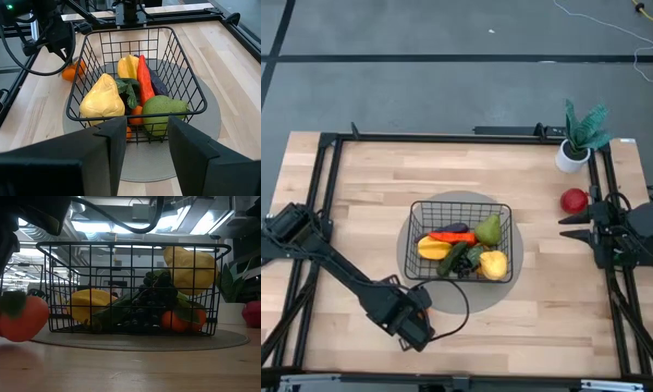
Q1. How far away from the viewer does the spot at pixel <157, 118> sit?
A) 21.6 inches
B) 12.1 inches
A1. B) 12.1 inches

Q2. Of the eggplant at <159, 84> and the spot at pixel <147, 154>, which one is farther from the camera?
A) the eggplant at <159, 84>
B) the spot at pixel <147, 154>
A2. A) the eggplant at <159, 84>

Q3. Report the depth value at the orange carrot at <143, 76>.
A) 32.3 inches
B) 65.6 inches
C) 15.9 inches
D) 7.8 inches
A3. C) 15.9 inches

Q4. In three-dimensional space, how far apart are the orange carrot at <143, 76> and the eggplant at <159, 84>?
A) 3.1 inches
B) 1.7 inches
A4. B) 1.7 inches

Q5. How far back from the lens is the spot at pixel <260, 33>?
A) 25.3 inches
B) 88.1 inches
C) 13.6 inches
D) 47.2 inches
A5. B) 88.1 inches

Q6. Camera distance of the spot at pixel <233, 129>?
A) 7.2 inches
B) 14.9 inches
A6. B) 14.9 inches

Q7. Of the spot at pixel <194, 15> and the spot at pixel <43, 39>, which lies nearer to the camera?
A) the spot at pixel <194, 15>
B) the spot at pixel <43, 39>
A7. B) the spot at pixel <43, 39>

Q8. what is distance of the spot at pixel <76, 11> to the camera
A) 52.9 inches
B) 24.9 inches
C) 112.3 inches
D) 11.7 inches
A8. B) 24.9 inches

